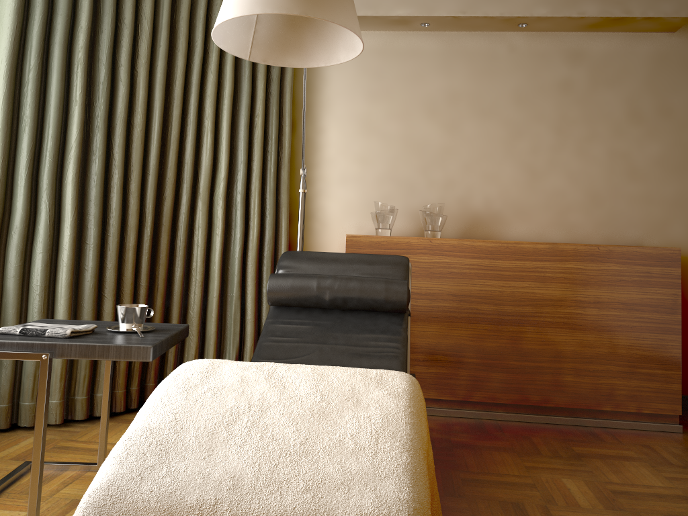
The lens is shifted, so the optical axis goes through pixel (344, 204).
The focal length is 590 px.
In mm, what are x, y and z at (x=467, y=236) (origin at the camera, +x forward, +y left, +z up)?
(3482, -727, -189)

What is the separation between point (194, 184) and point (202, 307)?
65cm

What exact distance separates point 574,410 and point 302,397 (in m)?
2.16

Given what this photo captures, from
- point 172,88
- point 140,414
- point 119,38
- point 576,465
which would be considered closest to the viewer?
point 140,414

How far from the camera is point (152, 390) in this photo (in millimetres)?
2915

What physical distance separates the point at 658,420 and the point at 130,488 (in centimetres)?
273

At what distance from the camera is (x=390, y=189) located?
355cm

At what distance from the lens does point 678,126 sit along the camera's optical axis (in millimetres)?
3422

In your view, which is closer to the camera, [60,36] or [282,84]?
[60,36]

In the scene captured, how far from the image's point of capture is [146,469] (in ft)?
3.54

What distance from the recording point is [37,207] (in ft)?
8.43

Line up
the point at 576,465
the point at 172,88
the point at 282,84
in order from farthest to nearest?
the point at 282,84 → the point at 172,88 → the point at 576,465

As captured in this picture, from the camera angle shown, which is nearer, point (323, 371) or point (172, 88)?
point (323, 371)

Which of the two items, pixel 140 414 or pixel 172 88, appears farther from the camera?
pixel 172 88

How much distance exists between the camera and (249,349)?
3.15 metres

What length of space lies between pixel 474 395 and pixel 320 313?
1086 millimetres

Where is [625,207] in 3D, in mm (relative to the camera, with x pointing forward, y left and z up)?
(3412, -1620, -15)

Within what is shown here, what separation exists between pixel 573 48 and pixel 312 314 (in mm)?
2320

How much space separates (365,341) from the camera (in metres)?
2.23

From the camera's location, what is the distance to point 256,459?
1102 millimetres

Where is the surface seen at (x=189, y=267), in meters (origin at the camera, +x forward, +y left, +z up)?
(3.10, 0.81, -0.33)

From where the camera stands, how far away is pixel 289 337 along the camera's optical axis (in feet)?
7.38

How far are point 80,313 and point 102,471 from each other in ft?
5.63
